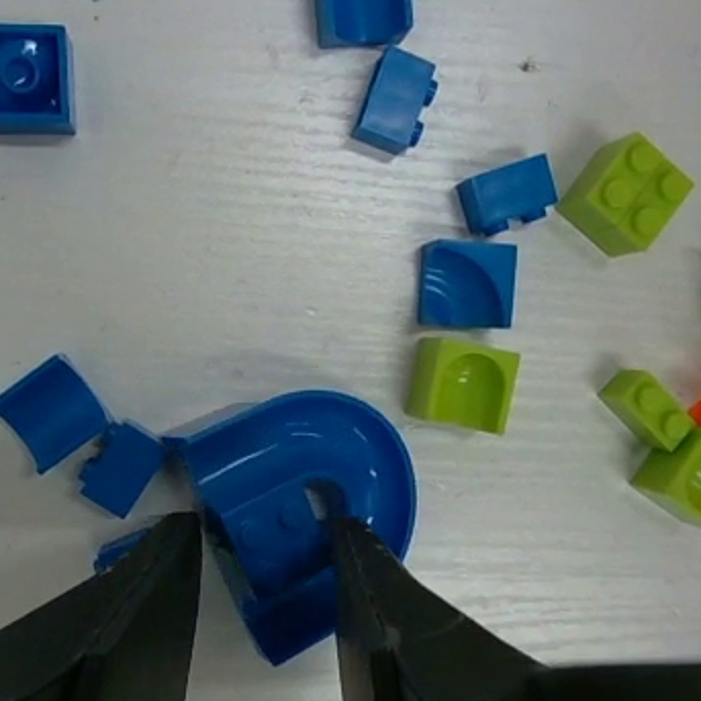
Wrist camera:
**Question:** If I put my fingers on the left side of the blue cube at [405, 86], from the camera's view, are they between the blue cube at [405, 86] and the green brick at [632, 189]?
(a) no
(b) yes
**Answer:** (a) no

**Question:** To drag the large rounded blue lego at [291, 462] away from the green brick at [632, 189], should I pull it leftward in the picture?
(a) yes
(b) no
**Answer:** (a) yes

**Question:** After a horizontal flip of the picture, which one should I tell a viewer is the leftmost, the large rounded blue lego at [291, 462] or the blue cube at [405, 86]?
(a) the blue cube
(b) the large rounded blue lego
**Answer:** (a) the blue cube

